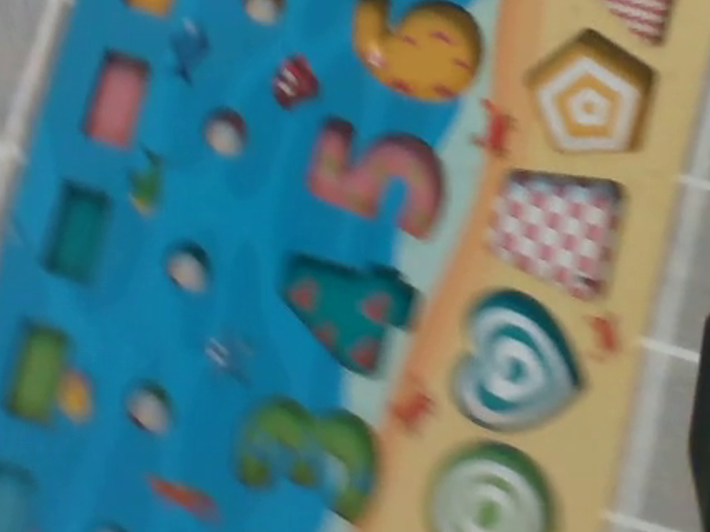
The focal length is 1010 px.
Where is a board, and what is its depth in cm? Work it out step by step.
Position in the image: (325, 276)
Edge pixels: (49, 88), (666, 231)
Size in pixels = √((666 − 49)² + (231 − 88)²) = 633 px
Real size ≈ 18.4 cm
Distance = focal length × real size / size in pixels = 1010 × 18.4 / 633 = 29.4 cm
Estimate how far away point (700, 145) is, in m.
0.289
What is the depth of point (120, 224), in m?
0.289
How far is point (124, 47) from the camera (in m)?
0.301
